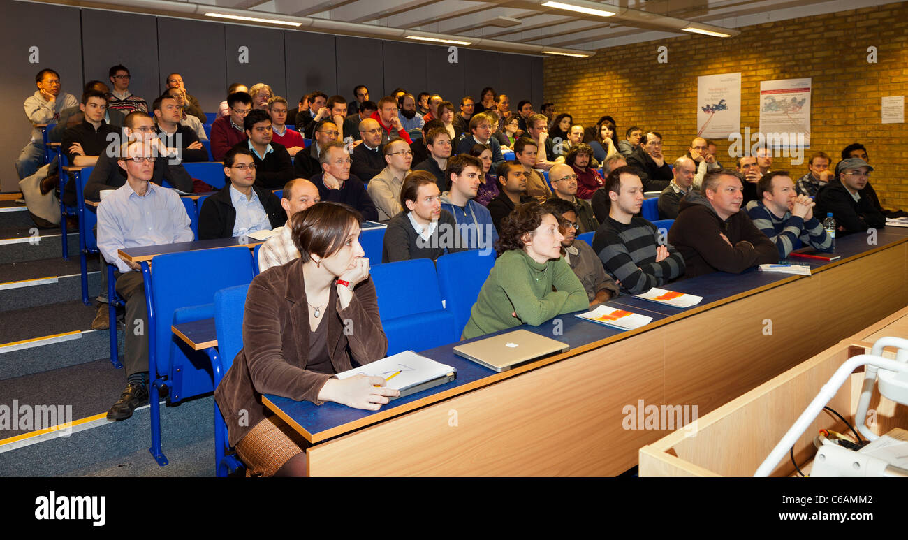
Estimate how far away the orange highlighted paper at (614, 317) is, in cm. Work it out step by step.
Edge pixels: (576, 315), (652, 319)
Actual size ≈ 29.2 cm
Apparent size = √((652 - 576)² + (319 - 315)²) = 76 px
Focal length ≈ 600 px
Distance from the camera = focal length × actual size / apparent size = 600 × 29.2 / 76 = 230.5 cm
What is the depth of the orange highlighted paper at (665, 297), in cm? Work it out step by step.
Edge pixels: (635, 296), (702, 298)
Actual size ≈ 29.2 cm
Apparent size = √((702 - 635)² + (298 - 296)²) = 67 px
Distance from the camera = focal length × actual size / apparent size = 600 × 29.2 / 67 = 261.5 cm
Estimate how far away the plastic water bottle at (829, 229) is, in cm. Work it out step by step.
Edge pixels: (827, 213), (832, 249)
Actual size ≈ 26.2 cm
Apparent size = √((832 - 827)² + (249 - 213)²) = 36 px
Distance from the camera = focal length × actual size / apparent size = 600 × 26.2 / 36 = 436.7 cm
